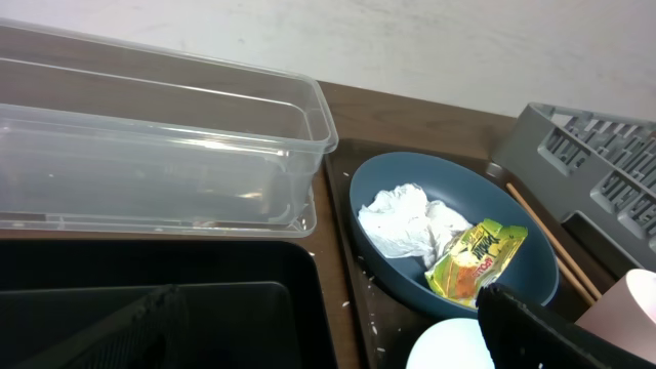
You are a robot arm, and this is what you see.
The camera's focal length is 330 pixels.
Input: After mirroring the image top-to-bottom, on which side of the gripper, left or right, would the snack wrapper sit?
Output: Right
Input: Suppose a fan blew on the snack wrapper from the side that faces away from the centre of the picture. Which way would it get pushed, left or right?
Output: Left
